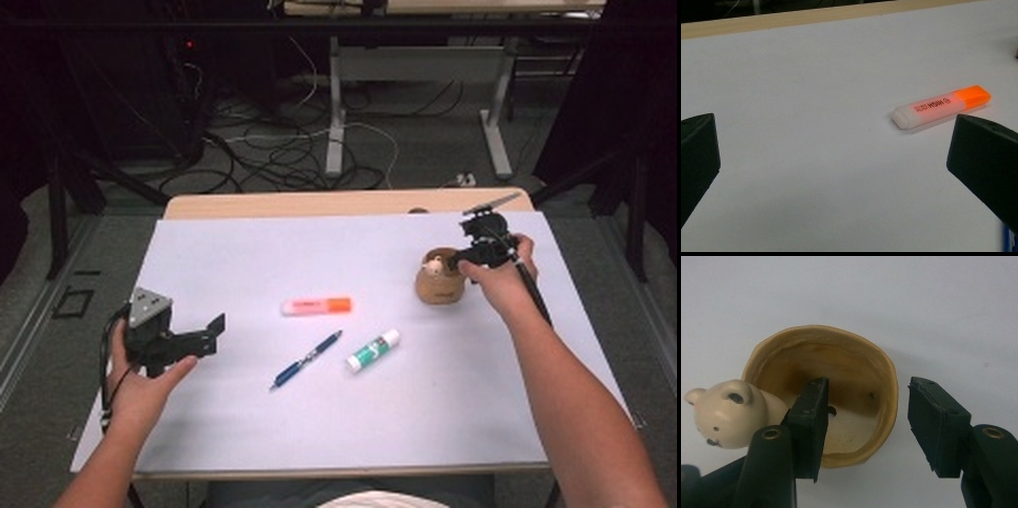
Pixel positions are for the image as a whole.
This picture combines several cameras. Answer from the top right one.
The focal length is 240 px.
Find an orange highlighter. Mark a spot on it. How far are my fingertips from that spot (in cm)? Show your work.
Where the fingertips would meet: at (838, 136), depth ≈ 11.4 cm
Orange highlighter: at (941, 105), depth ≈ 24.6 cm
Ahead = object depth − fingertip depth = 24.6 − 11.4 = 13.2 cm
Right of the fingertips ≈ 11.8 cm
Down from the fingertips ≈ -2.3 cm
Distance = √(ahead² + right² + down²) = √(13.2² + 11.8² + (-2.3)²) = 17.9 cm
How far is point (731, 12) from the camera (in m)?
1.621
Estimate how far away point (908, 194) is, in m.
0.192
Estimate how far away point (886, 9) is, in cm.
48.2
